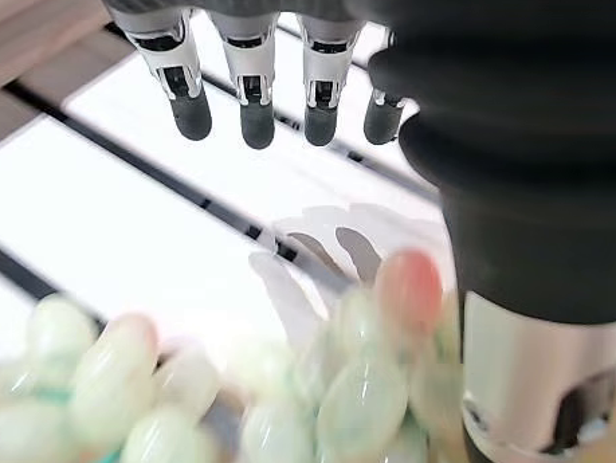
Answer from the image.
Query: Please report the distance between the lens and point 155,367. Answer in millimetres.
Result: 128 mm
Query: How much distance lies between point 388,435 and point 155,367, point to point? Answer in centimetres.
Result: 7.2 cm
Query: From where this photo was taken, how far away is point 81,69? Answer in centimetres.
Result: 23.6 cm
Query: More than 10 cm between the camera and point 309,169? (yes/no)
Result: Yes
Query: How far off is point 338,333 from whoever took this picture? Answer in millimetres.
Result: 125 mm
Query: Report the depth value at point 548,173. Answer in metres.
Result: 0.053 m
